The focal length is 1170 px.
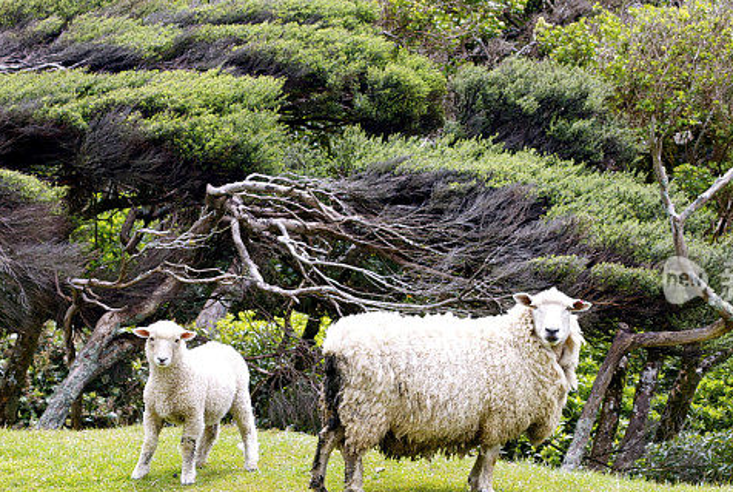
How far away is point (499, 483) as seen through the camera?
1148 cm

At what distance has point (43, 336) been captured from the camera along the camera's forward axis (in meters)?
19.0

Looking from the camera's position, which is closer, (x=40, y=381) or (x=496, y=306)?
(x=496, y=306)

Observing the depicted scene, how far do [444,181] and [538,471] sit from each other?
509 centimetres

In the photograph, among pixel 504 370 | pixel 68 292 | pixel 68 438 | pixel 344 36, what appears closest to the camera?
pixel 504 370

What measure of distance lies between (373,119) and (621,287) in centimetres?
641

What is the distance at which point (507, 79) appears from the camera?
67.5ft

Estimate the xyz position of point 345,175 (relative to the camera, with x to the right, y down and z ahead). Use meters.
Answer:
(-0.30, -1.04, 17.20)

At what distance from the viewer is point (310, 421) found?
635 inches

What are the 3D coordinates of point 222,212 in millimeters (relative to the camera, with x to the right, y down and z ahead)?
(-1949, -457, 15871)

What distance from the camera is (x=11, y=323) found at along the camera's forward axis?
17136 mm

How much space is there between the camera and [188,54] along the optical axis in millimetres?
19455

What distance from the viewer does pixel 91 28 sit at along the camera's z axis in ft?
63.8

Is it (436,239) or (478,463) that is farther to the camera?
(436,239)

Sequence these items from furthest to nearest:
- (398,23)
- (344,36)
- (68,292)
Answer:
(398,23)
(344,36)
(68,292)

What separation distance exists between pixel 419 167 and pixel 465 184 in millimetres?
699

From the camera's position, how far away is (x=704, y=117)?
2081 cm

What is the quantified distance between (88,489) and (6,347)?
7835 mm

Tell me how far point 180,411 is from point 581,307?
373cm

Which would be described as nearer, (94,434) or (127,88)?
(94,434)

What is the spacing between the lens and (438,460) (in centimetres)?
1250

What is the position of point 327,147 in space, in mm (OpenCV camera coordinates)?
(-664, -1670, 19885)

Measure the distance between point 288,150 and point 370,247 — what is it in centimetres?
284
